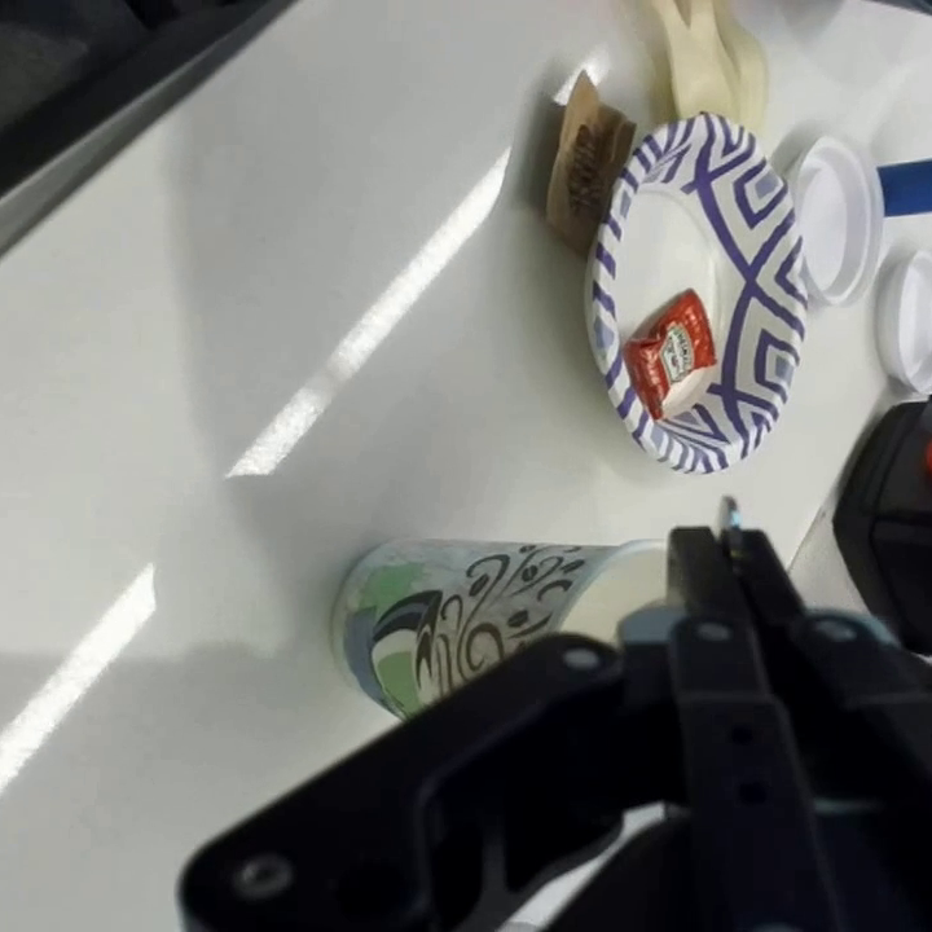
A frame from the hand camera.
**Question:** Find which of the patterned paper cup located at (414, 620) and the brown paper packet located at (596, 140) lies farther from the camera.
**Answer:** The brown paper packet

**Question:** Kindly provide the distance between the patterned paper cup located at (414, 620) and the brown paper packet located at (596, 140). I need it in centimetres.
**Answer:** About 21.3 centimetres

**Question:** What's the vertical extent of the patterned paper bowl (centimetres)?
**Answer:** About 3.8 centimetres

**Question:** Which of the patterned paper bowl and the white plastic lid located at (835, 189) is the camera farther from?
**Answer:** The white plastic lid

